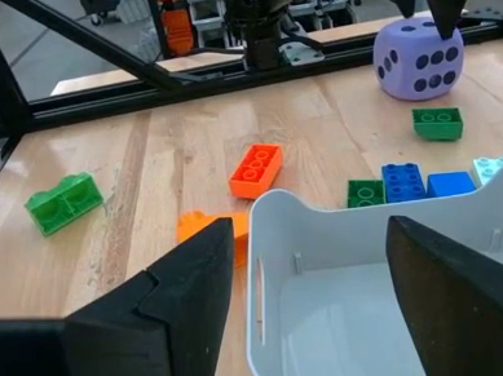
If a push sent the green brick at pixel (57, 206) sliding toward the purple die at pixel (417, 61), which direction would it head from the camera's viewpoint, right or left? right
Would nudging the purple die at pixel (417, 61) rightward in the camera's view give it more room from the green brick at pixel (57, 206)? yes
